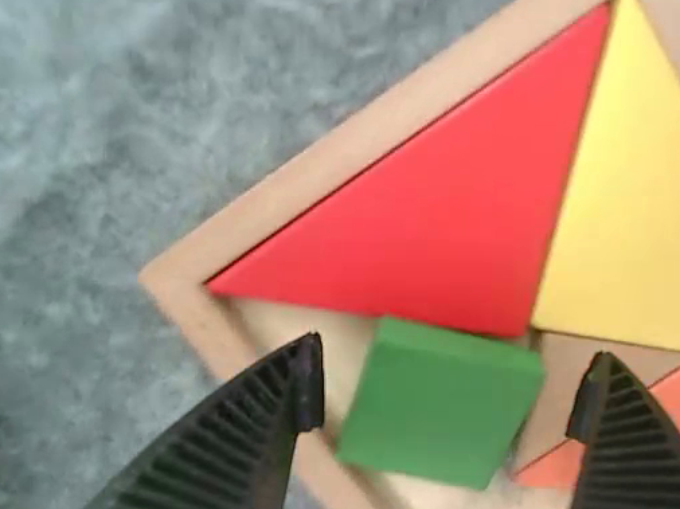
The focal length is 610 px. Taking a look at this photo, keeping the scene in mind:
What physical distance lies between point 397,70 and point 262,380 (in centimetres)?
6.9

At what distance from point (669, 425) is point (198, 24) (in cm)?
11.5

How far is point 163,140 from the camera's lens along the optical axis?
13.2 centimetres

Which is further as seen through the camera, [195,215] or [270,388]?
[195,215]

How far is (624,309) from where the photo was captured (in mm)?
130

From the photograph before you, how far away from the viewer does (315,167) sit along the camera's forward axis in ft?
0.41

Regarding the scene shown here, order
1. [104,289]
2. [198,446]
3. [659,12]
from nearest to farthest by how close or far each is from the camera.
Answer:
[198,446], [659,12], [104,289]

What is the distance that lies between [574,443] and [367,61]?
0.10 m

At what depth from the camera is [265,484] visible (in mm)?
93

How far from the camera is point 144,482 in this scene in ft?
0.29

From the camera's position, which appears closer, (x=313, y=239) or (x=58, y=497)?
(x=313, y=239)

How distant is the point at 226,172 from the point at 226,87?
0.058 ft

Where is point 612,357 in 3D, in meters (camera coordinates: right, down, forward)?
(0.052, 0.020, 0.115)

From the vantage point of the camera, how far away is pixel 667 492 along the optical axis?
3.35 inches

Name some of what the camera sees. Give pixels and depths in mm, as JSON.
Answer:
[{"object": "tray", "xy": [389, 121], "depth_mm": 123}, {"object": "red triangle", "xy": [430, 227], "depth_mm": 126}, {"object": "yellow triangle", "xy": [652, 235], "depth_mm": 127}, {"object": "green square", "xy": [442, 402], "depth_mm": 128}]

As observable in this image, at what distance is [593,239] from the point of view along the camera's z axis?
127 mm

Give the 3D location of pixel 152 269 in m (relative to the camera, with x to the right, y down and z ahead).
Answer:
(-0.040, 0.003, 0.131)

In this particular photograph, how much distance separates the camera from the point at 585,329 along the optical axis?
0.13m
